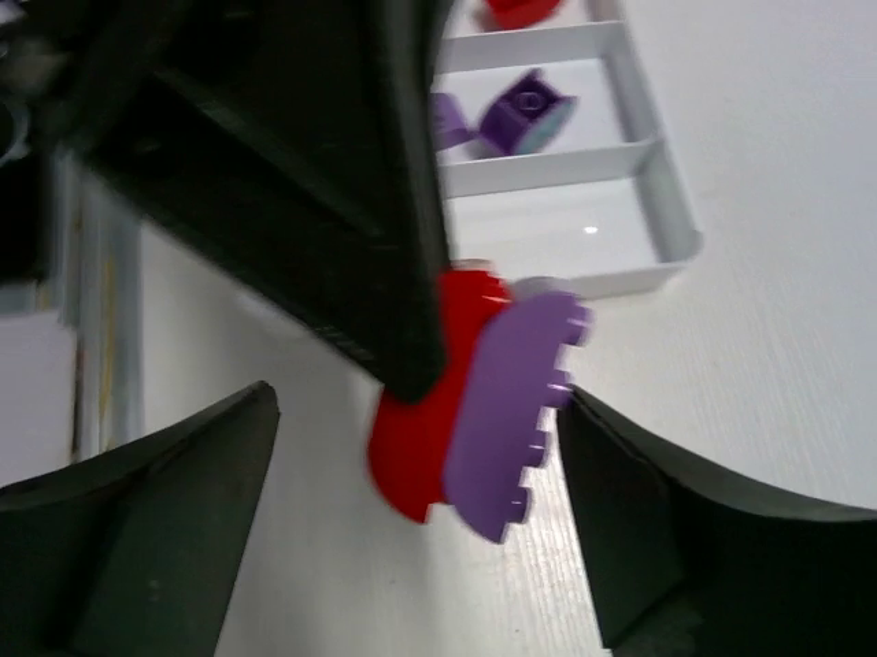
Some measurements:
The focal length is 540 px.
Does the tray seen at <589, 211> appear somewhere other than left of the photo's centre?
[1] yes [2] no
[1]
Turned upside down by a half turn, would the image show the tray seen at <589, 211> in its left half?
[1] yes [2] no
[1]
